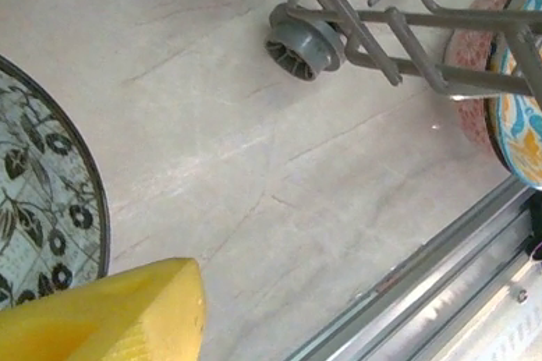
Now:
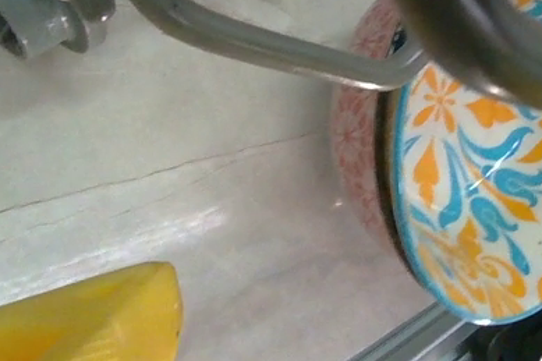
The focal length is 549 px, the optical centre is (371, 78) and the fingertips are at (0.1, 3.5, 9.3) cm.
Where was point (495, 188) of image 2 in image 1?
out of view
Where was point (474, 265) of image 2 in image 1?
[535, 157]
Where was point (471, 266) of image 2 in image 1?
[534, 158]
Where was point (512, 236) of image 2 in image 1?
out of view
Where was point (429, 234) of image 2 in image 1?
[508, 142]
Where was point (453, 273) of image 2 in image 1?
[524, 163]
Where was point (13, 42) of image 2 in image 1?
[303, 73]
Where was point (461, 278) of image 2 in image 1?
[529, 165]
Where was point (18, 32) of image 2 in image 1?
[314, 70]
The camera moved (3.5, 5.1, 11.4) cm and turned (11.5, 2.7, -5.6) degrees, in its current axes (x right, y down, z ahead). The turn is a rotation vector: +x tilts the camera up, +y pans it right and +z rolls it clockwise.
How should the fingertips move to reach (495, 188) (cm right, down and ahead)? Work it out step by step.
Same point in image 1: out of view, so can't triangulate
Depth ≈ 20.7 cm
Right of the camera = (x - centre x) × depth / focal length = (495 - 371) × 20.7 / 549 = 4.7 cm
Down from the camera = (y - centre y) × depth / focal length = (188 - 78) × 20.7 / 549 = 4.1 cm
From the fingertips = (right, down, depth) - fingertips = (4.7, 4.1, 20.7) - (0.1, 3.5, 9.3) = (4.6, 0.6, 11.4) cm
Between the fingers? no
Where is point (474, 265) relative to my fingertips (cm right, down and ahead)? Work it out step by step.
Same point in image 1: (535, 157)
Lens distortion: small
With the camera's turn undone = (535, 157) rotated by (-11.5, -2.7, 5.6) degrees = (501, 288)
Shift in x = 501 - 474 = 27 px
Pixels from centre = 501 - 371 = 130 px
Depth = (focal length × move right - pixels from centre × move ahead) / shift = (549 × 3.5 - 130 × 11.4) / 27 = (1921.5 - 1482) / 27 = 439.5 / 27 = 16.3 cm
Right of the camera = (x - centre x) × depth / focal length = (474 - 371) × 16.3 / 549 = 3.1 cm
Down from the camera = (y - centre y) × depth / focal length = (265 - 78) × 16.3 / 549 = 5.6 cm
From the fingertips = (right, down, depth) - fingertips = (3.1, 5.6, 16.3) - (0.1, 3.5, 9.3) = (3.0, 2.1, 7.0) cm
Between the fingers? no
